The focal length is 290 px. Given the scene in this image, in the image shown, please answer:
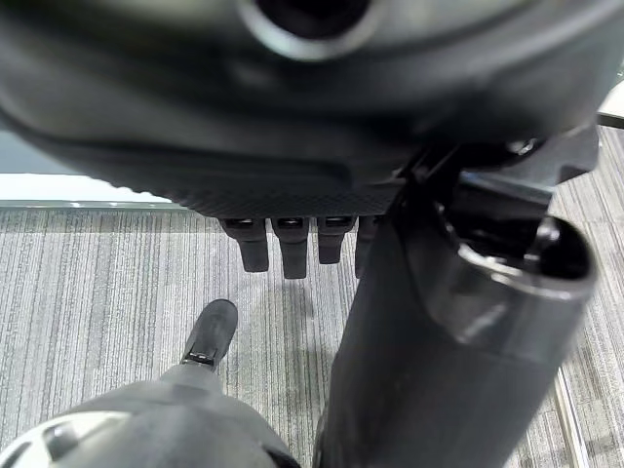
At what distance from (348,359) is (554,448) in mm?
770

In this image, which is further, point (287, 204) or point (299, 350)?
point (299, 350)

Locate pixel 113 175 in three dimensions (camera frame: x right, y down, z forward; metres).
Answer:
(-0.048, -0.016, 0.068)

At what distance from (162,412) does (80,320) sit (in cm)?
54.1

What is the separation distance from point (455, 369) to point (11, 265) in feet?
2.531

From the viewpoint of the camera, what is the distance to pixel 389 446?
2.71 inches

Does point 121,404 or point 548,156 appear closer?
point 548,156

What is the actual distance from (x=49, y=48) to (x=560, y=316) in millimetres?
89

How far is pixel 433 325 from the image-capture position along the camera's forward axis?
5.1cm

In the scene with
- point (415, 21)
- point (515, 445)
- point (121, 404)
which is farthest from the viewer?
point (121, 404)

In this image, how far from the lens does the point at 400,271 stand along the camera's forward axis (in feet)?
0.197

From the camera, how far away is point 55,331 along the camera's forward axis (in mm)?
531

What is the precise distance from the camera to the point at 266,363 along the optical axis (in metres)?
0.584

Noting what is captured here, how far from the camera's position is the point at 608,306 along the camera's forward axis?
2.358ft

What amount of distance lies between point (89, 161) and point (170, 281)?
581mm

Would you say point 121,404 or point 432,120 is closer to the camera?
point 432,120

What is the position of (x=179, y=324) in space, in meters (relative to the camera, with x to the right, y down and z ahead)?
(-0.281, 0.151, 0.569)

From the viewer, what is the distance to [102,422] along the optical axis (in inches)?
4.94

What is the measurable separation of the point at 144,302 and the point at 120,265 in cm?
8.6

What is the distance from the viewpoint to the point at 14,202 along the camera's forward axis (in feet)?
1.804

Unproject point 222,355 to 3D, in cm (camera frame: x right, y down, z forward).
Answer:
(-19.5, 20.8, 56.0)

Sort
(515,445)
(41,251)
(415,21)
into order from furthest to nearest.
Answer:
(41,251)
(515,445)
(415,21)

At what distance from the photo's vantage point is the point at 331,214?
0.094 meters
